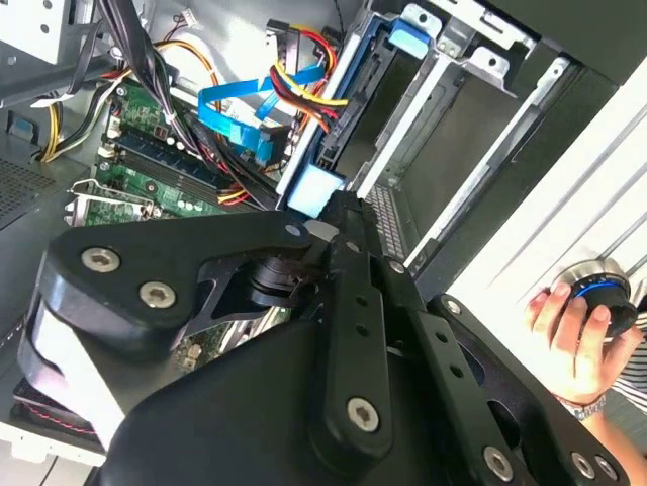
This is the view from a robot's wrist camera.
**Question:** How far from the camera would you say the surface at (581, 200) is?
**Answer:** I'd say 37.4cm.

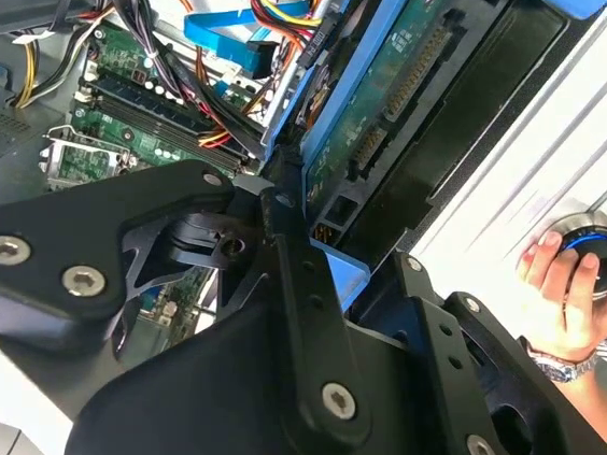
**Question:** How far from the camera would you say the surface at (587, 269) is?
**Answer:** I'd say 39.0cm.

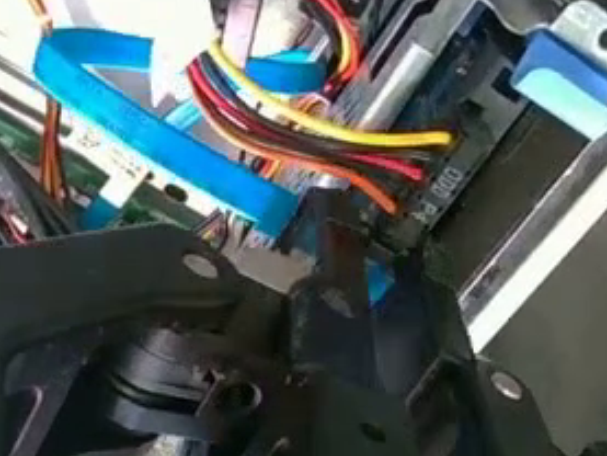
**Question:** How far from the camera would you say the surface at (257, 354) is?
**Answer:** I'd say 11.0cm.

